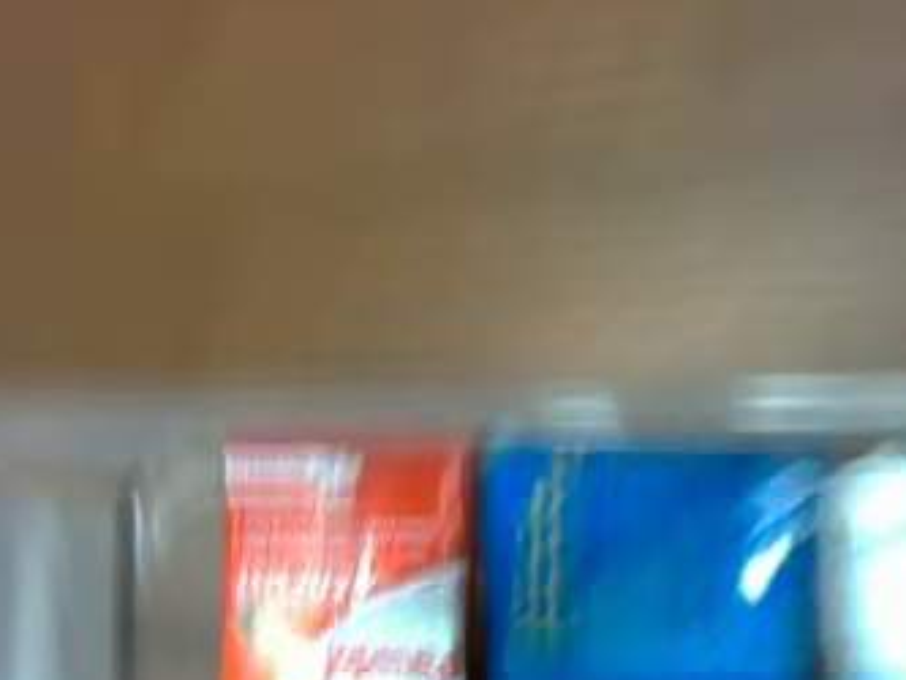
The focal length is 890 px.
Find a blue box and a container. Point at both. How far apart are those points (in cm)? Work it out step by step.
Blue box: at (651, 545), depth ≈ 22.6 cm
Container: at (23, 518), depth ≈ 30.6 cm
Difference in the image plane ≈ 20.5 cm
Depth difference = 30.6 - 22.6 = 8.0 cm
Distance = sqrt(difference in the image plane^2 + depth difference^2) = sqrt(20.5^2 + 8.0^2) = 22.0 cm
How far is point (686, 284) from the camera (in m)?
0.26
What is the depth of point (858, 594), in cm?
20.5
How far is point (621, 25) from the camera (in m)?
0.27
